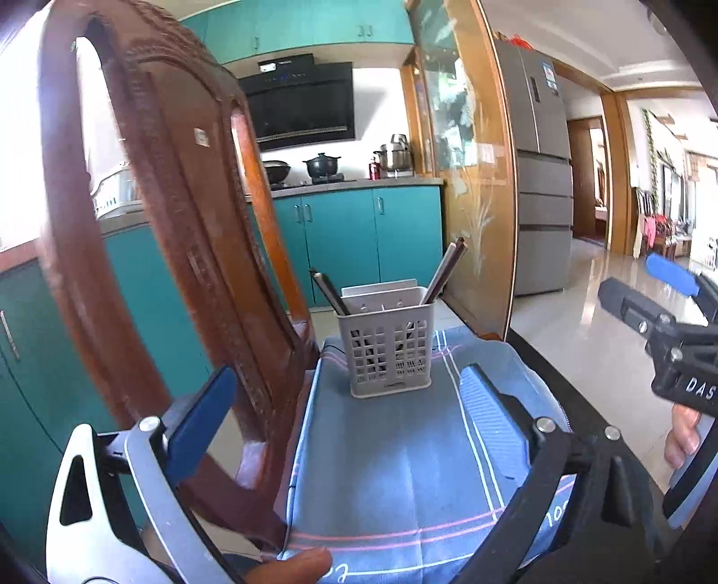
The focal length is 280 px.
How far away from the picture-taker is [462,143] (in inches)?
46.88

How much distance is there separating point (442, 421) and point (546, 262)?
1.77 meters

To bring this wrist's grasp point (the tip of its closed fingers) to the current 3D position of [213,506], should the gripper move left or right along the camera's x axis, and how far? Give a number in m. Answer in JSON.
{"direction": "left", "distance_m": 0.094}

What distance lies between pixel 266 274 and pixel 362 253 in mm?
1311

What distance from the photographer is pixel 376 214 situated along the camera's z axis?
5.176ft

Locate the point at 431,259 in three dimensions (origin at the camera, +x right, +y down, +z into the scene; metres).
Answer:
(0.534, -0.191, 1.686)

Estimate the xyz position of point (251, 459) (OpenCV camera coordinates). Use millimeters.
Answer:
(-93, 166, 221)

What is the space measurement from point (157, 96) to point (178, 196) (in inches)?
4.33

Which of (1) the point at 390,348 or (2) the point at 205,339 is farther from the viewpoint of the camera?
(1) the point at 390,348

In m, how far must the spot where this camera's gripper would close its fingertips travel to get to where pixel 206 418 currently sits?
0.07

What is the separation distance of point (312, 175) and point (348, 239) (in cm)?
52.2

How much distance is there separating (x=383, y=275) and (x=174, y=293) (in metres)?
1.20

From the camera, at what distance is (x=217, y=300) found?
235 millimetres

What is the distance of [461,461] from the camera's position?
0.27 m

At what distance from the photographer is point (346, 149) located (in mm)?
1880

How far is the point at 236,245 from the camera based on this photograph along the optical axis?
0.31m

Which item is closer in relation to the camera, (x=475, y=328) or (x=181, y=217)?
(x=181, y=217)

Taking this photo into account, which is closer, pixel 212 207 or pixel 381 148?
pixel 212 207

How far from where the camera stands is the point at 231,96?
0.34 metres

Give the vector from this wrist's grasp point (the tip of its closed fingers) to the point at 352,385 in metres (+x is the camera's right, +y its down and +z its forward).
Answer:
(0.009, 0.119, 0.295)

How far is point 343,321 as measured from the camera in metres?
0.38

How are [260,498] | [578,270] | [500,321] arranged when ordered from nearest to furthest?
[260,498]
[500,321]
[578,270]

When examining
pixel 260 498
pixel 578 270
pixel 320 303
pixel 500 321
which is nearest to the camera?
pixel 260 498

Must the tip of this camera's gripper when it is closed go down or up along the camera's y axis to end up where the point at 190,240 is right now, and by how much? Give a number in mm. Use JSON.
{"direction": "up", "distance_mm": 78}

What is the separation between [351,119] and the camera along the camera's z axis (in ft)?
5.57

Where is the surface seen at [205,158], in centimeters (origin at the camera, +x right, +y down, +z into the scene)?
(-15.8, -14.7, 25.5)

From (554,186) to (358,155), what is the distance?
4.753ft
